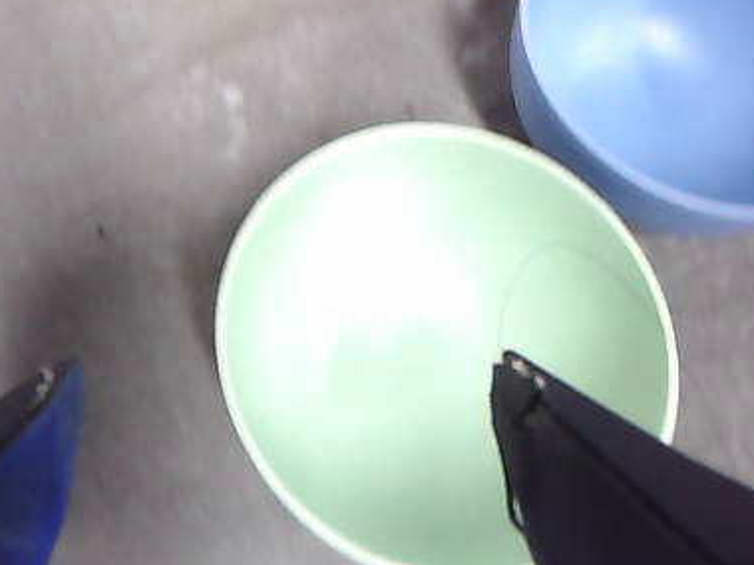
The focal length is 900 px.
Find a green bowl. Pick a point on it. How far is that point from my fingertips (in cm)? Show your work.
Where the fingertips would meet: pixel (289, 384), depth ≈ 13.3 cm
Green bowl: pixel (408, 251), depth ≈ 36.4 cm
Forward = object depth − fingertip depth = 36.4 − 13.3 = 23.1 cm
Right of the fingertips ≈ 4.8 cm
Down from the fingertips ≈ -0.7 cm
Straight-line distance = √(forward² + right² + down²) = √(23.1² + 4.8² + (-0.7)²) = 23.6 cm
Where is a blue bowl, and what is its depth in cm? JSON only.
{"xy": [705, 60], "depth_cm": 41.4}
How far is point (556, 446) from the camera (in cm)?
10.8
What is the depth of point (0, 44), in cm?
41.5
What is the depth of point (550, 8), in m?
0.404
